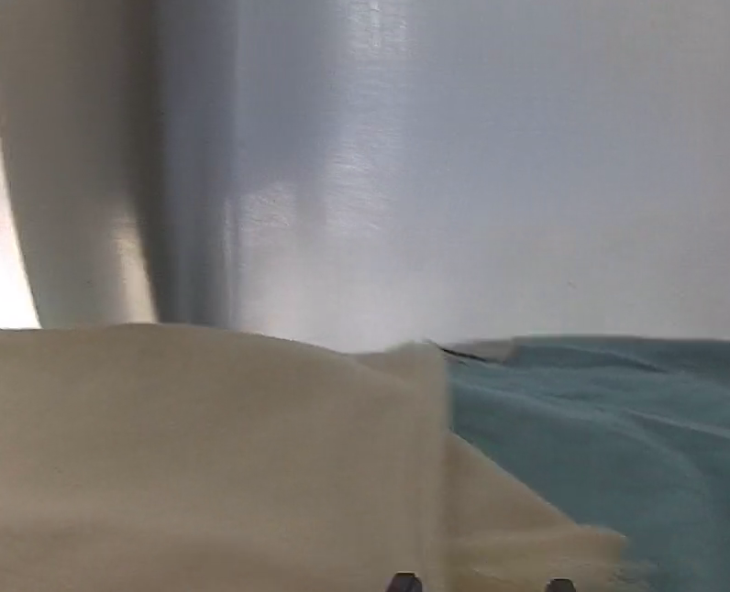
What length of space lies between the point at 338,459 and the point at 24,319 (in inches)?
13.71

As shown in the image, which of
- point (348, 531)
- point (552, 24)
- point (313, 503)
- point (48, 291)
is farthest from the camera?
point (48, 291)

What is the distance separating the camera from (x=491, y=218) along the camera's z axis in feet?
1.214

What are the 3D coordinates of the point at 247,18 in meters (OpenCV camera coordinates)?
(-0.069, -0.155, 0.353)

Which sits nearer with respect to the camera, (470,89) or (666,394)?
(666,394)

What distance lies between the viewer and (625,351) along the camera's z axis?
0.322 m

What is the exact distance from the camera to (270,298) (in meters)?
0.424

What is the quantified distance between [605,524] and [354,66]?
0.871 ft

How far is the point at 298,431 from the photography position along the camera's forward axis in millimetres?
239

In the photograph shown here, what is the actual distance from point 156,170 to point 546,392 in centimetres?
26.4

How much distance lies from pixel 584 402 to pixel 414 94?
0.184 meters

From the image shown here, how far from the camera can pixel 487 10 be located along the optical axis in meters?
0.324

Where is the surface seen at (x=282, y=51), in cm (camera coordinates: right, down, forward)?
(-4.9, -13.5, 35.8)

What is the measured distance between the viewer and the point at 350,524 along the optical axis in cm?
18.2

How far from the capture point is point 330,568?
16.3 cm

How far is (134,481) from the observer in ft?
0.686

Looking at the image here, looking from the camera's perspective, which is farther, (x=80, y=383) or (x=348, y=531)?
(x=80, y=383)

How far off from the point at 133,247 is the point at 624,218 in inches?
11.56

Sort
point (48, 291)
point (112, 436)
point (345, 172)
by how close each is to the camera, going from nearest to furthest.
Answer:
point (112, 436) < point (345, 172) < point (48, 291)

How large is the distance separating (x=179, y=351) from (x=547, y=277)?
0.206 m

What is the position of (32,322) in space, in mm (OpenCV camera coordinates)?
(-244, 8, 456)

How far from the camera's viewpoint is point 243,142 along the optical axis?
1.264 feet
